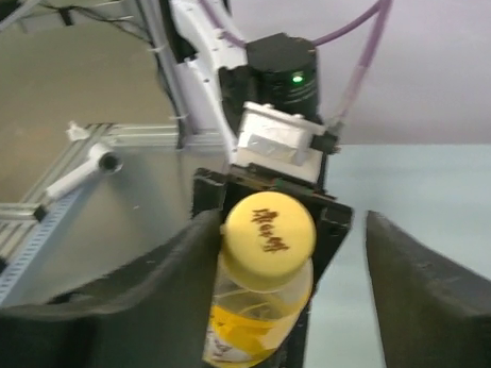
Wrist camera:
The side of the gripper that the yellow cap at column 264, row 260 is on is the left.
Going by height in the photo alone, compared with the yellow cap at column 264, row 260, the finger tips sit higher.
